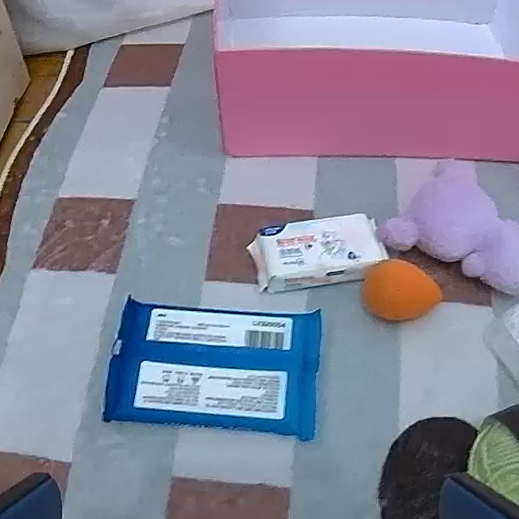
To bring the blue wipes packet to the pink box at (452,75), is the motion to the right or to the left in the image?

Right.

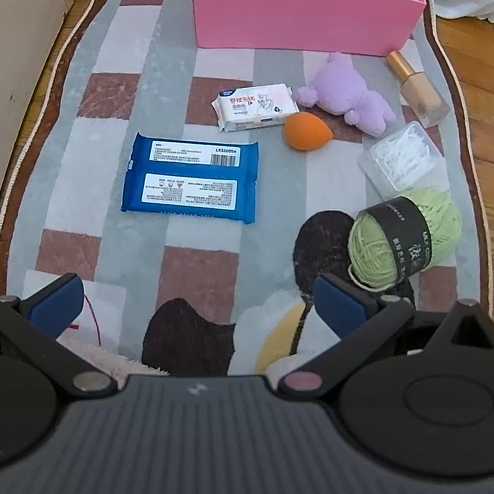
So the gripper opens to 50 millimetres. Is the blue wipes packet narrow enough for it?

No.

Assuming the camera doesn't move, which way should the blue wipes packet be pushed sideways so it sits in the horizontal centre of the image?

Right.

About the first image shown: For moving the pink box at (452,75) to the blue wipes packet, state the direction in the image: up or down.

Down.

